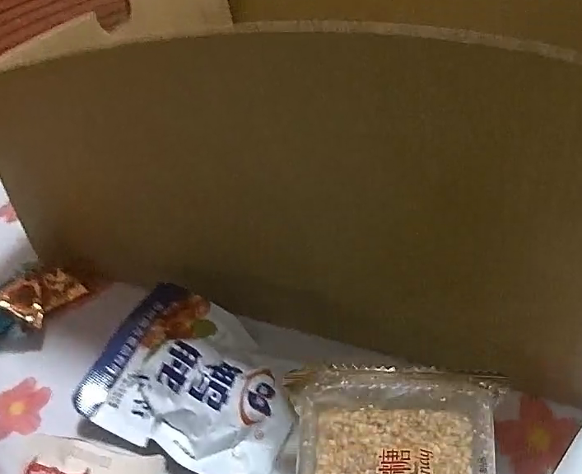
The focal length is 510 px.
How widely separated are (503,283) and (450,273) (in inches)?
0.64

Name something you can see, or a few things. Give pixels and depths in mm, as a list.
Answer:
- brown wrapped candy (37, 294): 234 mm
- white-blue packet (193, 385): 168 mm

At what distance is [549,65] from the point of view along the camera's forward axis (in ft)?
0.32

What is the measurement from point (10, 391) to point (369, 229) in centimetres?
18.2

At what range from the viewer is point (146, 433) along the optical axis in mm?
169

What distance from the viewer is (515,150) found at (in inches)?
4.51

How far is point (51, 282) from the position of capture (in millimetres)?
242

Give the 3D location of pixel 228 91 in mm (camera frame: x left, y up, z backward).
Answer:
(20, 44, -146)

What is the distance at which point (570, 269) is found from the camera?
125 mm

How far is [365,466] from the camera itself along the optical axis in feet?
0.35

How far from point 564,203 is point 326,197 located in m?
0.07

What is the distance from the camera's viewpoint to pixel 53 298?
24.0 centimetres

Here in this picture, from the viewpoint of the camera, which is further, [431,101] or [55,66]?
[55,66]

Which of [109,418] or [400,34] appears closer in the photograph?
[400,34]

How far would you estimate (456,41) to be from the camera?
4.17 inches

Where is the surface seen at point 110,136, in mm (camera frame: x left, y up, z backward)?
(69, 41, -184)

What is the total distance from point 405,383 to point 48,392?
162 mm

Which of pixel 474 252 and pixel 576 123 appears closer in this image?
pixel 576 123
